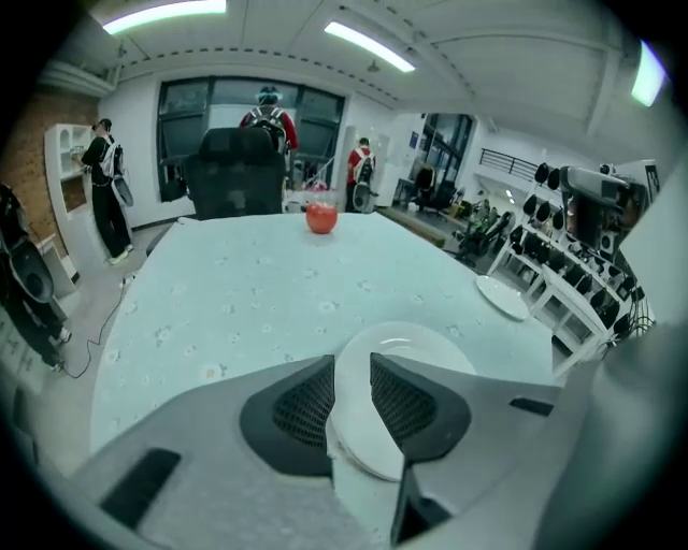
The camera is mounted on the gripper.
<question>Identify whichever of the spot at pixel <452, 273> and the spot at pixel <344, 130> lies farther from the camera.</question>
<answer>spot at pixel <344, 130></answer>
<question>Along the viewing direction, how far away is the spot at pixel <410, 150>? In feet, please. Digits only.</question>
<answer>12.1</answer>
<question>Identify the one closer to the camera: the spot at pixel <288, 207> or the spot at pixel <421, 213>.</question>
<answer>spot at pixel <288, 207></answer>
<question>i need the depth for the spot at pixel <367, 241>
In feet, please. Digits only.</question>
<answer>1.4</answer>
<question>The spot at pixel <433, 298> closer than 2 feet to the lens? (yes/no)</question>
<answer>Yes.</answer>
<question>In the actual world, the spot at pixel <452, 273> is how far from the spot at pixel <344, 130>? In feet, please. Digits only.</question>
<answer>12.6</answer>
